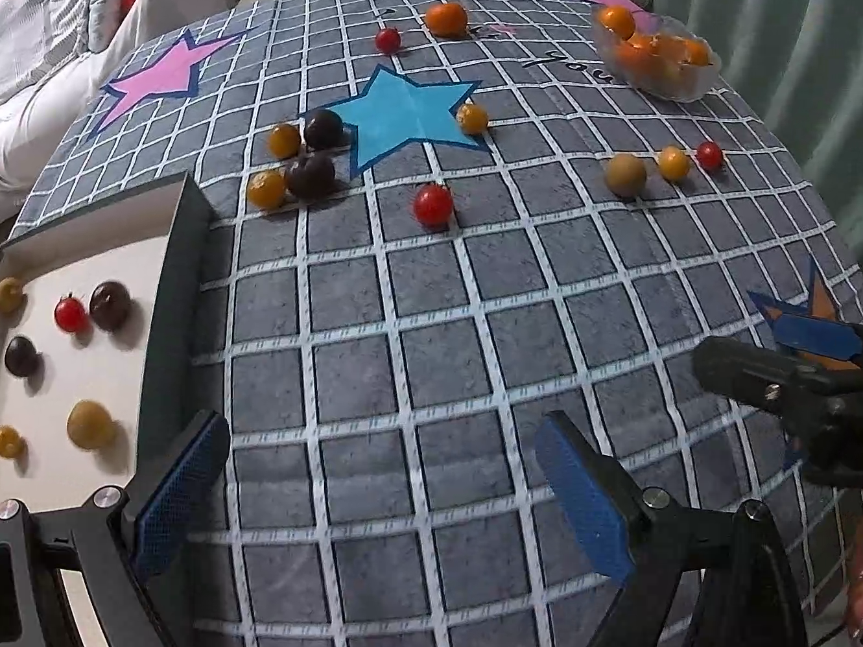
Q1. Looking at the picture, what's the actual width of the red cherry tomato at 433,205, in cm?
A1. Looks like 2.0 centimeters.

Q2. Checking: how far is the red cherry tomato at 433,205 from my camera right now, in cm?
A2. Its depth is about 19.3 centimeters.

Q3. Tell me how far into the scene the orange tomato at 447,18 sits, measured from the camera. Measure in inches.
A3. The depth is 11.4 inches.

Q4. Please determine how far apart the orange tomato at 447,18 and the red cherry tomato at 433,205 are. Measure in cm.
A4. Best guess: 23.1 centimeters.

